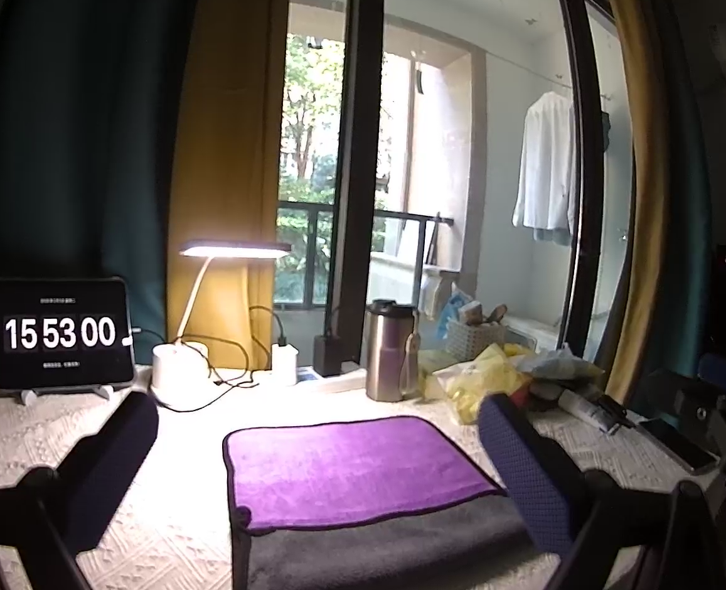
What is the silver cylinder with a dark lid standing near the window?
A tumbler or insulated bottle

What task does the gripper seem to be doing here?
It seems to be folding or spreading out a cloth on the table.

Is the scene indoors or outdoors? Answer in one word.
Indoors

Depth estimate for the towel at pixel (368, 501), please.
14.4 inches

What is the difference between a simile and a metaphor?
A simile compares things using words such as "like" or "as", while a metaphor describes one thing as if it were another.

Work out whether the surface at (374, 83) or the surface at (411, 351) is the more distant one.
The surface at (374, 83)

